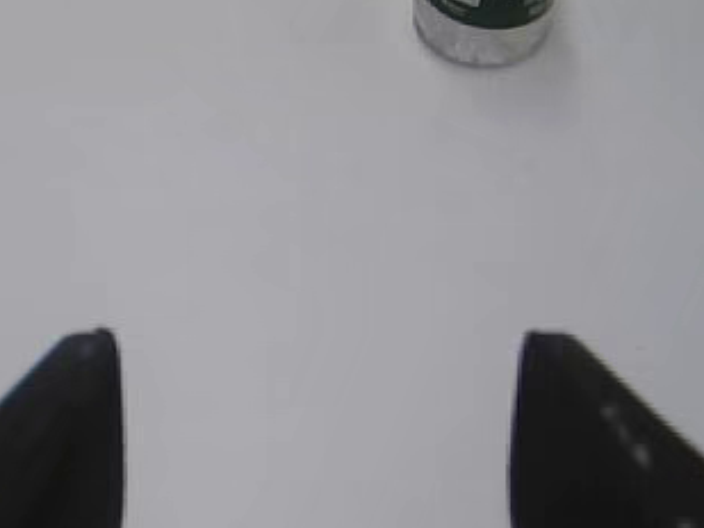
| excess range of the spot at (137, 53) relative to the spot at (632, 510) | 37.9cm |
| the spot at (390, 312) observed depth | 40.4cm |
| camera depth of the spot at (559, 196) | 43.9cm |
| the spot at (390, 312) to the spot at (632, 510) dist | 31.7cm |
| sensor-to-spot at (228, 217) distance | 42.2cm |
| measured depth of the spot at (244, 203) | 42.6cm |
